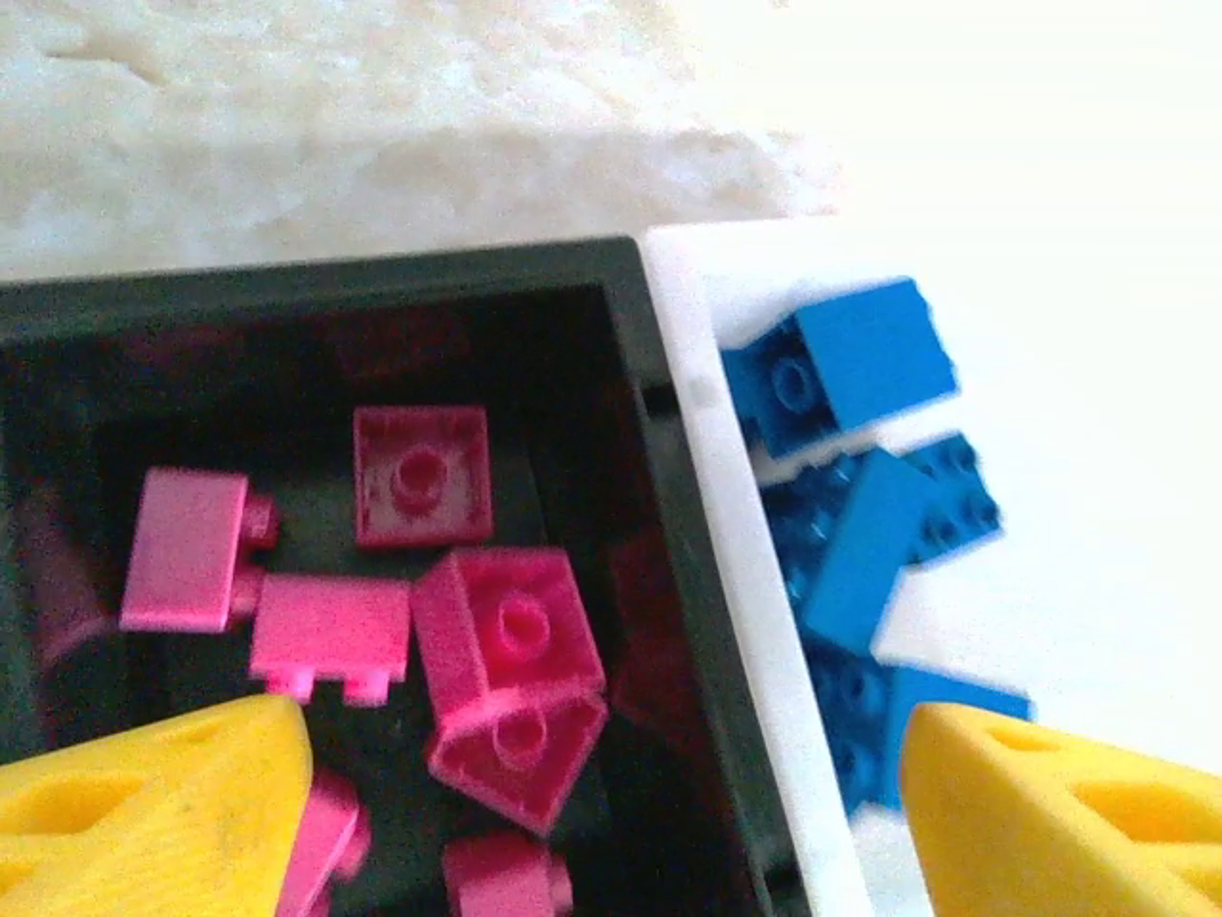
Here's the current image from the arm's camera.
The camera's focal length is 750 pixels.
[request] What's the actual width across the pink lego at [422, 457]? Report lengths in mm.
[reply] around 31mm
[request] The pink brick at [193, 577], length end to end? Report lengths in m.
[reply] around 0.033m
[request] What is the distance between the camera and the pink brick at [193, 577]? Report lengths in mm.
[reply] around 153mm
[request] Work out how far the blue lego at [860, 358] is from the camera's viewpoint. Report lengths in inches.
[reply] around 6.9in
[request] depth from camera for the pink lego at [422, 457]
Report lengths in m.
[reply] around 0.181m
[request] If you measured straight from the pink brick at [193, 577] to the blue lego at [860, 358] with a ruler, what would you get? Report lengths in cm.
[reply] around 15.4cm
